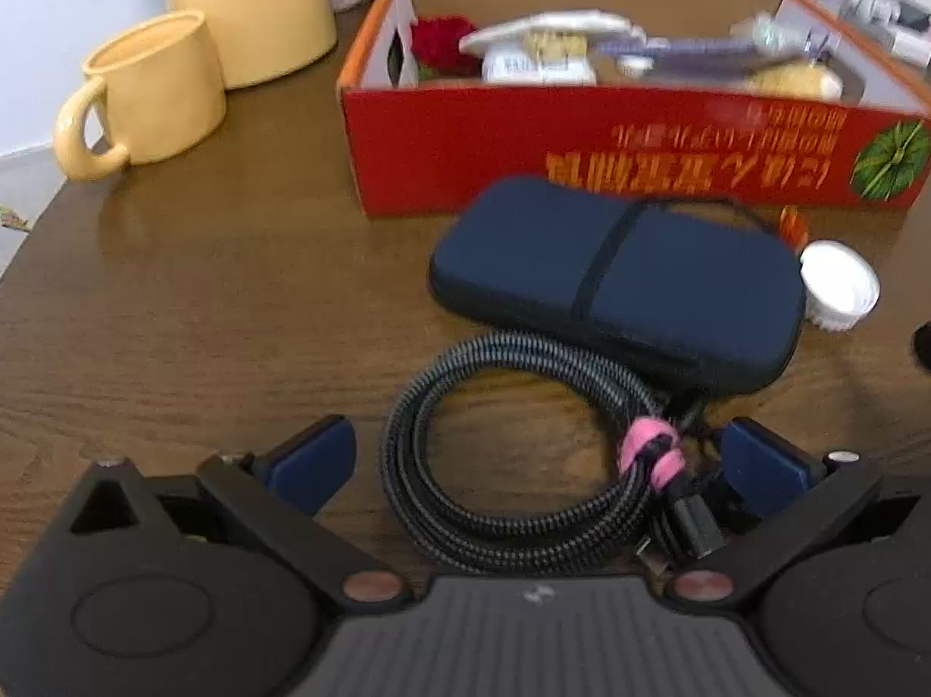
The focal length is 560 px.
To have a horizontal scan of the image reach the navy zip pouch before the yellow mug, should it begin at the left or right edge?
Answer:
Right
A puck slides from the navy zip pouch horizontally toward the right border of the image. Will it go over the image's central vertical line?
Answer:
No
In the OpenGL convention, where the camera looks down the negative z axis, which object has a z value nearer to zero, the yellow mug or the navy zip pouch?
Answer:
The navy zip pouch
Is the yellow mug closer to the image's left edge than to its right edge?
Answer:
Yes
